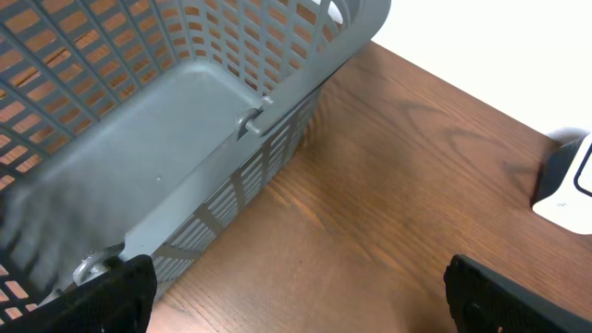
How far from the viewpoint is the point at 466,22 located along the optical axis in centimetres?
45.3

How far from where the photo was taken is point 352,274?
0.403m

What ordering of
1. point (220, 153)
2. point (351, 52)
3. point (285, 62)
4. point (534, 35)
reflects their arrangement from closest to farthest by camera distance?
point (220, 153) → point (351, 52) → point (285, 62) → point (534, 35)

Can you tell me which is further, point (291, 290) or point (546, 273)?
point (546, 273)

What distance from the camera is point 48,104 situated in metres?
0.343

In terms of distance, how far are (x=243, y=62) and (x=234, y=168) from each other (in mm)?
307

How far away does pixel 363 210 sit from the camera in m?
0.438

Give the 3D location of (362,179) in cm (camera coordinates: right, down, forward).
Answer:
(9.6, 2.0, 45.6)

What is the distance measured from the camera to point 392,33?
0.536 m

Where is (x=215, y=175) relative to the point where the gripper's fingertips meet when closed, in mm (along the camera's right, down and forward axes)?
(-40, -30, 53)

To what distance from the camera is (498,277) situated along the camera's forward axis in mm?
74

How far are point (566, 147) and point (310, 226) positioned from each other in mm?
414

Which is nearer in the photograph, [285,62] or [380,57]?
[285,62]

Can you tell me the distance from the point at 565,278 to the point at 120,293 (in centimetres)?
56.3

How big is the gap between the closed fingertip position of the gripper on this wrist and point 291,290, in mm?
321

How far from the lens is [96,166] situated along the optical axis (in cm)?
40.0

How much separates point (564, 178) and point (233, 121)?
47.5cm

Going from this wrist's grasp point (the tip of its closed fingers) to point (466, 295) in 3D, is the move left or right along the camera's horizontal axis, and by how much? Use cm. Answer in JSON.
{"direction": "right", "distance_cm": 4.6}

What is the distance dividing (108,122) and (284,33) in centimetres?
27.8

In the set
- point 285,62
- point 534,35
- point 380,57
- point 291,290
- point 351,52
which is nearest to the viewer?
point 351,52

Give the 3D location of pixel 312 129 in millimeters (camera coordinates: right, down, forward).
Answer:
(22, -59, 482)

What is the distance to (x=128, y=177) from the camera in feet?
1.317

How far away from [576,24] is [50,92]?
0.648 metres

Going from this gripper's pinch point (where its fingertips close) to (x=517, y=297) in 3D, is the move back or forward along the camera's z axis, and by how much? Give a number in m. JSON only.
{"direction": "back", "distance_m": 0.030}

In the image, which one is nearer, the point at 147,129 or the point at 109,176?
the point at 109,176

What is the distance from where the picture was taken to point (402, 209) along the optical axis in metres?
0.444

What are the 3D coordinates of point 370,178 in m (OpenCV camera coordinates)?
(0.109, 0.017, 0.458)
